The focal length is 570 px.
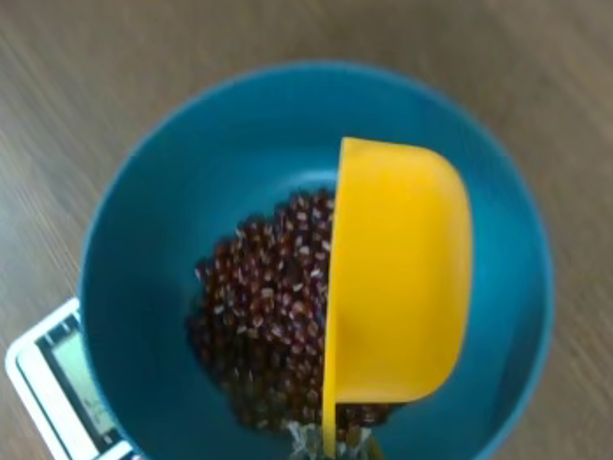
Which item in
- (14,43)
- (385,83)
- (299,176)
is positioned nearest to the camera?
(385,83)

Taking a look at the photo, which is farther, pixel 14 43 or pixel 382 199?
pixel 14 43

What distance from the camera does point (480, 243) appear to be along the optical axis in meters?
0.232

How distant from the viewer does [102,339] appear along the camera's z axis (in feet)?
0.691

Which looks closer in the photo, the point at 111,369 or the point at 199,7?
the point at 111,369

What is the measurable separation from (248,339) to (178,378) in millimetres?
35

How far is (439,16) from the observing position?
0.345 metres

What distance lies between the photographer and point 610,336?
0.935ft

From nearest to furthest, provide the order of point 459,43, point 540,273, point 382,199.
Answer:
point 382,199 < point 540,273 < point 459,43

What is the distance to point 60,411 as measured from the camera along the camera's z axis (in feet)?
0.926

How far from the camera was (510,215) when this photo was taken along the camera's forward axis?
212 mm

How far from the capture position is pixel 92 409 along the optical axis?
28.0 cm

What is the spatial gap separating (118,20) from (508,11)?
23.9cm

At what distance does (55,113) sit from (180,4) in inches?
3.97

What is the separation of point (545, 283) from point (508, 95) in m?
0.168

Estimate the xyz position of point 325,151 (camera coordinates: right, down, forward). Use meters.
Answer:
(0.009, -0.036, 0.264)

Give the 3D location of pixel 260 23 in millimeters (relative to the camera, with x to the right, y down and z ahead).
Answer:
(-27, -126, 354)

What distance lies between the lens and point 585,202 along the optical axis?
1.003 ft

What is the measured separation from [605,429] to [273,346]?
17.2cm

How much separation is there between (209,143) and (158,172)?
0.98 inches

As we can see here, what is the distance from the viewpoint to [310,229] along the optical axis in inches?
10.59

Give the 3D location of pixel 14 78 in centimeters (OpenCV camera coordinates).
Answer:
(-17.5, -9.2, 35.6)

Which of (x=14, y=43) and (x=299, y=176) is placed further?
(x=14, y=43)
